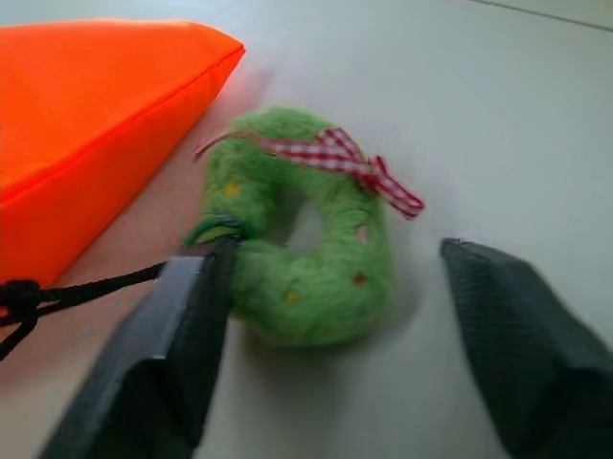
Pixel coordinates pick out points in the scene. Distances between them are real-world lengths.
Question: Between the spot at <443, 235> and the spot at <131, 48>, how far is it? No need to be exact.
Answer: About 5 inches.

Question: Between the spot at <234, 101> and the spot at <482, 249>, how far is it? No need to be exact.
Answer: About 5 inches.

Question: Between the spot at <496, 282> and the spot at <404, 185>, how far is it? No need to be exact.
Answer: About 2 inches.

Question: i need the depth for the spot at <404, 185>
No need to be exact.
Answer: About 5 inches.

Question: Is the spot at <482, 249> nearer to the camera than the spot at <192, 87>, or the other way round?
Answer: The spot at <482, 249>.

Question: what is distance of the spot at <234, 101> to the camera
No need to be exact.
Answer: About 6 inches.

